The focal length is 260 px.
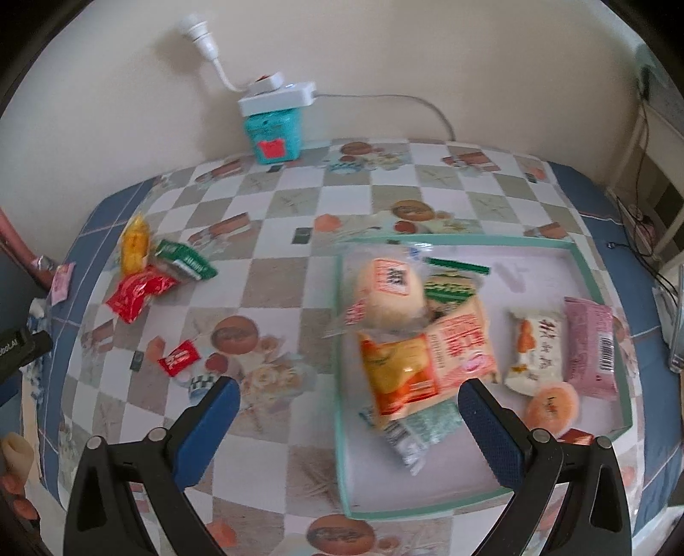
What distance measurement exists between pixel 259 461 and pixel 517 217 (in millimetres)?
402

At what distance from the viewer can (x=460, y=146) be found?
14.48 inches

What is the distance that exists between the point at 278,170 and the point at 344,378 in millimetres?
330

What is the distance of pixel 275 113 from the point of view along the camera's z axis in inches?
12.28

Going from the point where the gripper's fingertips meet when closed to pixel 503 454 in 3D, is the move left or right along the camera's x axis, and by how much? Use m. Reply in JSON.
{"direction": "right", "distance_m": 0.049}

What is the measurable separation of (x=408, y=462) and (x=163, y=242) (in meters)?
0.335

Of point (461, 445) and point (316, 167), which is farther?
point (316, 167)

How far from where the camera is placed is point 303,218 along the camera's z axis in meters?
0.303

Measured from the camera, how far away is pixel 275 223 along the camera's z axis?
11.92 inches

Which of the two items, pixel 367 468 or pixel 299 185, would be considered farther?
pixel 299 185

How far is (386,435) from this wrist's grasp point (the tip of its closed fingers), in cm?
6.5

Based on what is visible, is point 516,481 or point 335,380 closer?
point 516,481

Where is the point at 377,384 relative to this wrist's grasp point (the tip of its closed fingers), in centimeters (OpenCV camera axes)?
(1.7, 1.2, 1.8)

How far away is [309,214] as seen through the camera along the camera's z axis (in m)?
0.306

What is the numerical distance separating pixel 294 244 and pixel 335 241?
0.151 ft

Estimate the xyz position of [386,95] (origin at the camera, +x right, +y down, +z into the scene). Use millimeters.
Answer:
(65, -336, 327)

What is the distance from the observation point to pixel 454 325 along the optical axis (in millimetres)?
156

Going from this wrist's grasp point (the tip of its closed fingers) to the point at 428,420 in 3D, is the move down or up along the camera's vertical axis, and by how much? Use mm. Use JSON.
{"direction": "down", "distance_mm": 43}

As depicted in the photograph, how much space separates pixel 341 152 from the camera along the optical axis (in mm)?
380

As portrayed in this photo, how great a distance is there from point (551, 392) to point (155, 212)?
0.591 m

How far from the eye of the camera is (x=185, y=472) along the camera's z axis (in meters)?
0.055

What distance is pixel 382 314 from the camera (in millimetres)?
180

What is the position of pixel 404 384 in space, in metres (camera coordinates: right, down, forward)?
(0.033, 0.047, 0.143)

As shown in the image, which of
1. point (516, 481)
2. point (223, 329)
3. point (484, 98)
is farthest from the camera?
point (484, 98)

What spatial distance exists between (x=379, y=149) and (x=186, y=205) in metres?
0.329

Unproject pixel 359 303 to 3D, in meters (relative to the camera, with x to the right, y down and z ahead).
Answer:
(0.009, 0.001, 0.180)

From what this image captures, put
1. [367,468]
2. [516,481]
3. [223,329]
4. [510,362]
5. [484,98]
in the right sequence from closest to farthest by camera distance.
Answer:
[516,481], [367,468], [510,362], [223,329], [484,98]
